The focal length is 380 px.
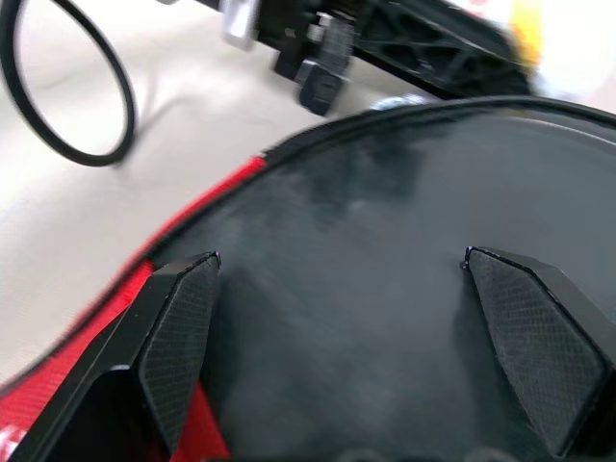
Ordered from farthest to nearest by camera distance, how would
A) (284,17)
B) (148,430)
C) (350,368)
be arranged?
1. (284,17)
2. (350,368)
3. (148,430)

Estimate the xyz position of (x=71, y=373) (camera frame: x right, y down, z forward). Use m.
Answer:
(-0.037, 0.023, 0.060)

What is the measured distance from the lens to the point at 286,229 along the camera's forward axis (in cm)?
11.1

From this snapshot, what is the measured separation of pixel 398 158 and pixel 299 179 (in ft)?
0.110

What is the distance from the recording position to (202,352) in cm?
8.3

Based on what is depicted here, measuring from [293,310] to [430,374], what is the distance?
38 mm

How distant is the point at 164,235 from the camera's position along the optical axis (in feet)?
0.368

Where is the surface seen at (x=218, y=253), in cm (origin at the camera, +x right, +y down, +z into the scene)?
(-2.3, 0.6, 10.4)

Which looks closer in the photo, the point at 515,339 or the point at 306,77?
the point at 515,339

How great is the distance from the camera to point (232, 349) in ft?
0.303

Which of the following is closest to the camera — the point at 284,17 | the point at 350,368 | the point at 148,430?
the point at 148,430

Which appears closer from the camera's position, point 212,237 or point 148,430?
point 148,430

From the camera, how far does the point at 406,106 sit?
0.130 metres

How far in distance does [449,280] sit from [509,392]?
31mm

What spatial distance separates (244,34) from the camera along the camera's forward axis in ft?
0.447

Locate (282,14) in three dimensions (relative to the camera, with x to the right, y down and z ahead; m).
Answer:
(-0.007, -0.076, 0.133)

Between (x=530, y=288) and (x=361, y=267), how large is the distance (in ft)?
0.137

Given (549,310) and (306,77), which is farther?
(306,77)

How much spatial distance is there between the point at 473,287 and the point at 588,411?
0.136 ft

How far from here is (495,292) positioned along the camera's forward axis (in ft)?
0.290

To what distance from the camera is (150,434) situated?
0.065 metres

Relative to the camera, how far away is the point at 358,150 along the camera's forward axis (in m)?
0.125

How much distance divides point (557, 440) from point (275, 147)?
0.335 feet
